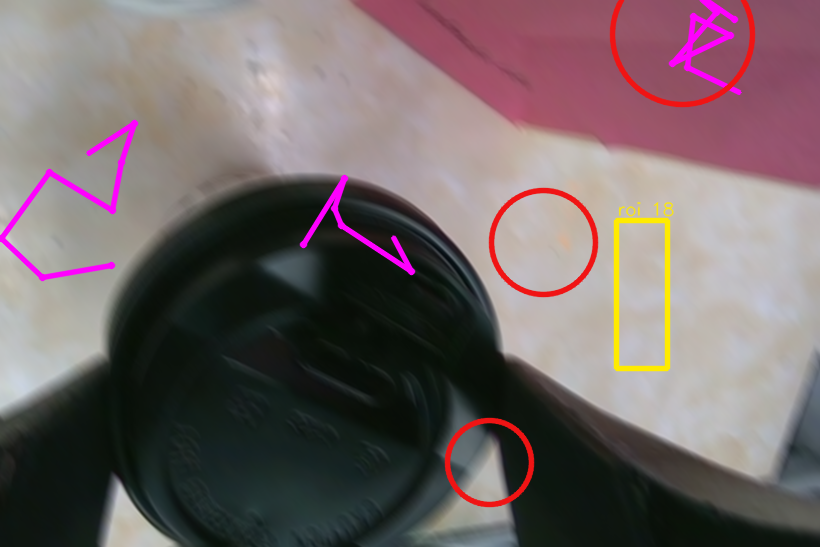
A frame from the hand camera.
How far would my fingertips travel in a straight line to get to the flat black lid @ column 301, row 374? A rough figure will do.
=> 24 millimeters, roughly.
